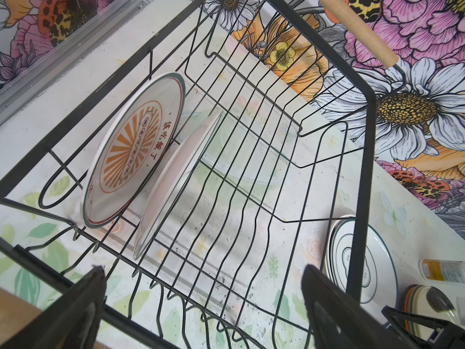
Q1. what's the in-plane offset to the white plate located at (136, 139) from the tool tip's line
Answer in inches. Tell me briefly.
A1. The move is 2.9 in left and 0.5 in up.

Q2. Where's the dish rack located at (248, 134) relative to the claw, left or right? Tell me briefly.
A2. Hmm, right.

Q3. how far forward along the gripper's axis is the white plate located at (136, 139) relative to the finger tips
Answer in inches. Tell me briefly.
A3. That'd be 5.9 in.

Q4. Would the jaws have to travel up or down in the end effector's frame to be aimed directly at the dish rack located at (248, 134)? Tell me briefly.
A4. Move down.

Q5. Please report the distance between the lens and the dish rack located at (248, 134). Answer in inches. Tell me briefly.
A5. The dish rack located at (248, 134) sits about 16.1 in away.

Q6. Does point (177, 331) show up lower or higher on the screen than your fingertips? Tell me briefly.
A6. In the image, point (177, 331) appears lower than the fingertips.

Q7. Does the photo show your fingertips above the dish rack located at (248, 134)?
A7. No.

